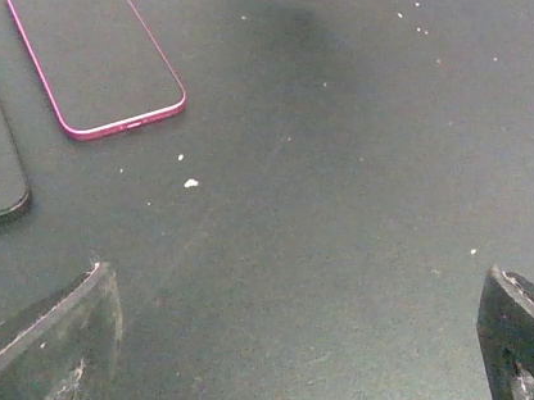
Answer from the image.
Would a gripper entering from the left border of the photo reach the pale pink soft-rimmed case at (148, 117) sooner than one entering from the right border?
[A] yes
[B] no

A

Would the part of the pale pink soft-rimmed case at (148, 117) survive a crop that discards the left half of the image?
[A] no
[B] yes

A

